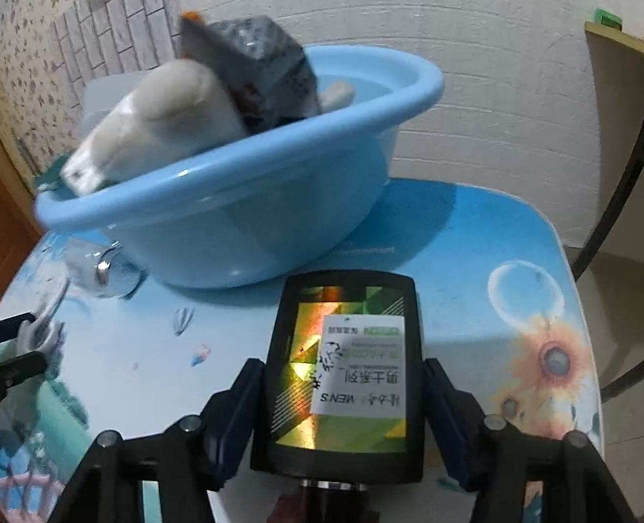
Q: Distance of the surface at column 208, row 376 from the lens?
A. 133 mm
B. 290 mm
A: A
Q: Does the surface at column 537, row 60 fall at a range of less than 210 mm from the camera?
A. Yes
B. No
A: B
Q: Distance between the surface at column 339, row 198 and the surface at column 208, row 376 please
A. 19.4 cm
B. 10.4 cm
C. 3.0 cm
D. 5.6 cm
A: B
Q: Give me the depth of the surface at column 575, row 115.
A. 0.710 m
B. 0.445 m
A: B
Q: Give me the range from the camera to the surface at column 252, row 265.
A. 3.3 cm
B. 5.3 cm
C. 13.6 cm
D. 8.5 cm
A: C
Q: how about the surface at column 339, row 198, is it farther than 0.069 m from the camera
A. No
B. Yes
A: B
